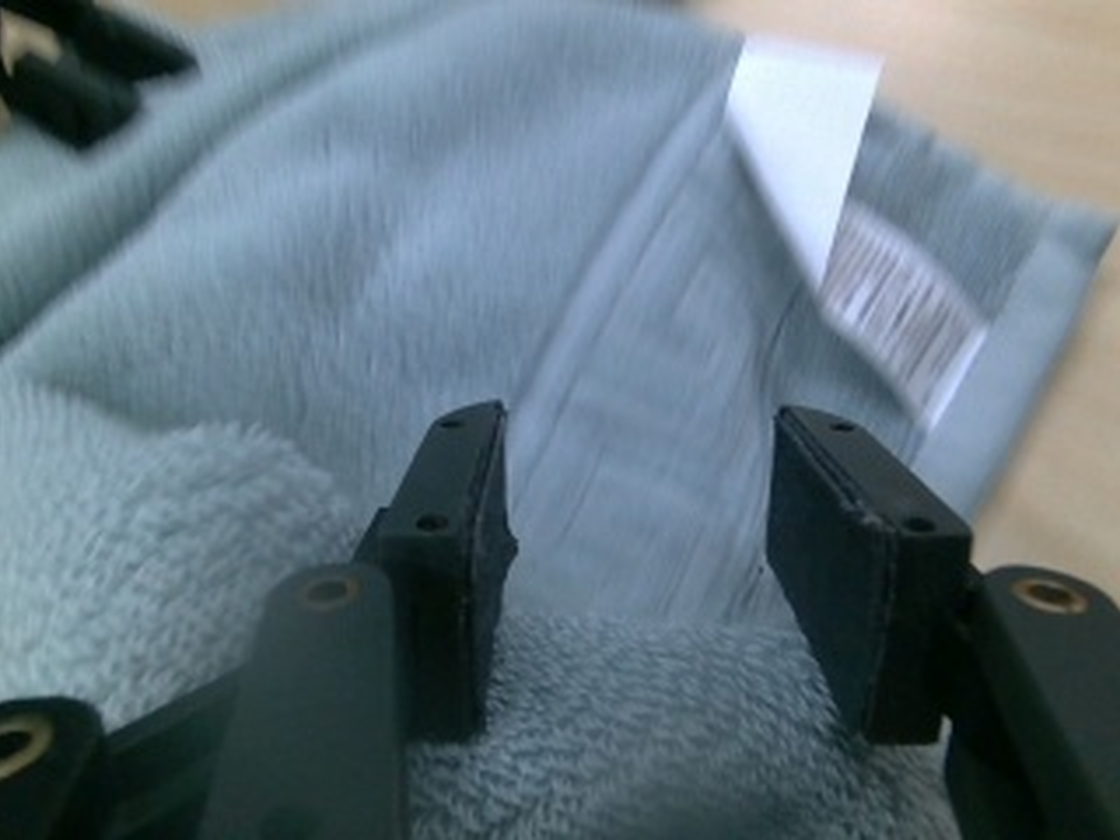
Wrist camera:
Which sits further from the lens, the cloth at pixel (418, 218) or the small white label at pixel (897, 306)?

the cloth

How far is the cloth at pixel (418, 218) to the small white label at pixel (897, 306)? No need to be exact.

Roughly 12 cm.

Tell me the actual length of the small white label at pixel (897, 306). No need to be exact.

Around 4 cm, longest side.

